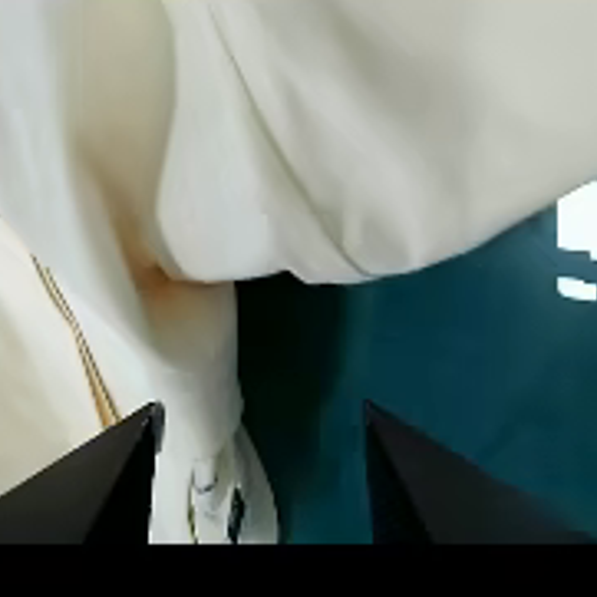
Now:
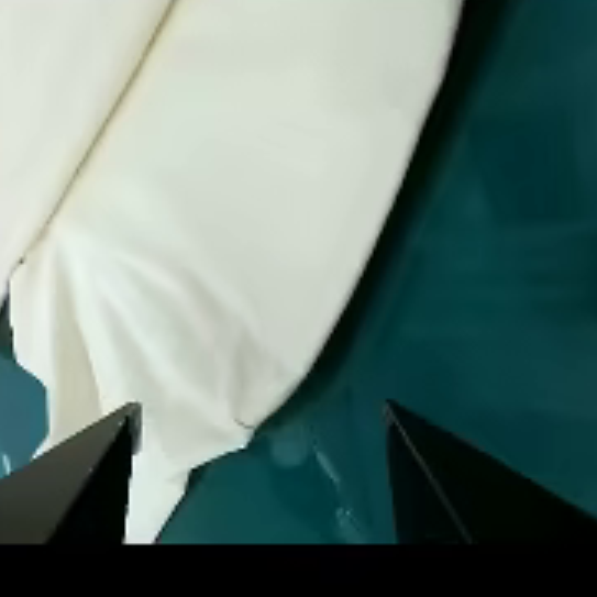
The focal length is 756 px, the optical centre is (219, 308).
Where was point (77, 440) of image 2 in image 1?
on the gripper
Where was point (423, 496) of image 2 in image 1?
on the gripper
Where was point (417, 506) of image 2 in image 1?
on the gripper
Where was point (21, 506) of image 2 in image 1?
on the gripper
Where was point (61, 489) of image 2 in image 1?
on the gripper
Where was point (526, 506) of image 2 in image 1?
on the gripper
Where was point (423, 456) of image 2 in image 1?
on the gripper
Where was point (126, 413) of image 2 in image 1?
on the gripper
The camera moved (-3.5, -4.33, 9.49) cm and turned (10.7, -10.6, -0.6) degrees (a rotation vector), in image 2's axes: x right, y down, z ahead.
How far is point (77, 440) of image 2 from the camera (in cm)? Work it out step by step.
In image 1: it moves with the camera, so can't triangulate
Estimated depth ≈ 14.4 cm
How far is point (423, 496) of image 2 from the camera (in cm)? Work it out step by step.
In image 1: it moves with the camera, so can't triangulate
Estimated depth ≈ 13.7 cm
